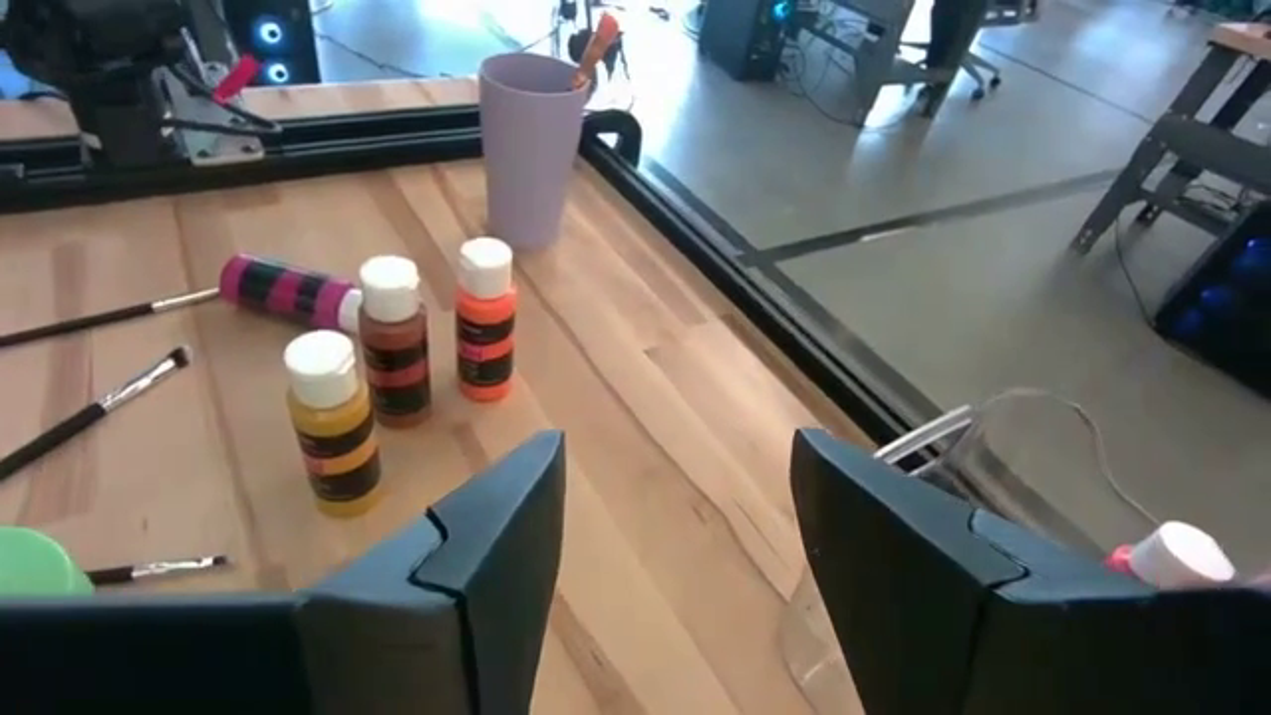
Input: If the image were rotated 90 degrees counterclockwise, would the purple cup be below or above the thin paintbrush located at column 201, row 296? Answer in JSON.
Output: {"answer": "above"}
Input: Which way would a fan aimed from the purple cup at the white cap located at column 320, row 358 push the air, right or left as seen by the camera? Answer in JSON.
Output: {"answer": "left"}
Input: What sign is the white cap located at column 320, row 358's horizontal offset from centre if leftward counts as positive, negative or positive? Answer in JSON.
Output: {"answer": "positive"}
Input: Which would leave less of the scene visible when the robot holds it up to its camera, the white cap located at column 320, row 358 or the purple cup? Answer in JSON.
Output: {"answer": "the purple cup"}
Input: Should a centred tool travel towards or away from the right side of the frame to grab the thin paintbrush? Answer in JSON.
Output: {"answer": "away from"}
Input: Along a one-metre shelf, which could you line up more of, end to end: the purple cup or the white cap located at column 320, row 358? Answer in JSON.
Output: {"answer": "the white cap"}
